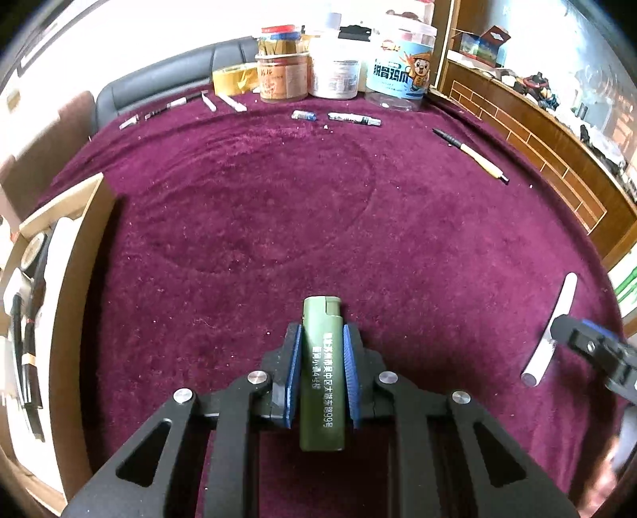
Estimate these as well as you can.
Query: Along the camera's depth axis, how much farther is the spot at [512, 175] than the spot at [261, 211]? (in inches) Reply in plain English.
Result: Just about 2.6 inches.
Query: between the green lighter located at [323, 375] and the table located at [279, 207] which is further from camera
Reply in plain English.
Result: That would be the table.
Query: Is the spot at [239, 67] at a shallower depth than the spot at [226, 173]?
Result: no
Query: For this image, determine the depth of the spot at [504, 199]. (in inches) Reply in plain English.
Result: Looks like 8.3 inches.
